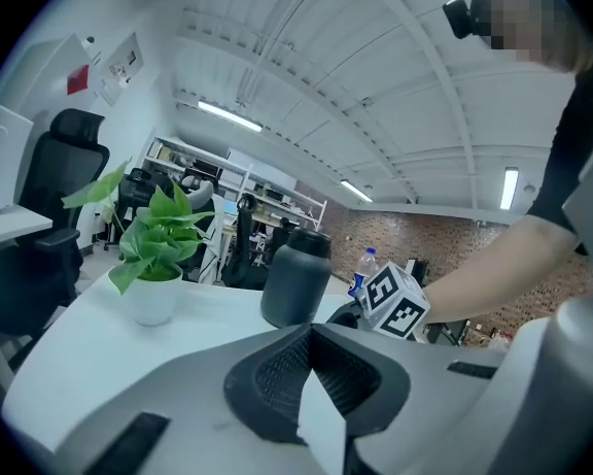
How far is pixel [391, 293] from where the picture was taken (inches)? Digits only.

6.8

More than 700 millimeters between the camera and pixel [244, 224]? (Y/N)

Y.

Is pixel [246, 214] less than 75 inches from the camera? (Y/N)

Y.

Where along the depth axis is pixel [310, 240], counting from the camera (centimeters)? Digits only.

31.0

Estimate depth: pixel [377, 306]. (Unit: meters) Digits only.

0.183

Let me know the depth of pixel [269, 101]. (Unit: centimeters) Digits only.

225.9

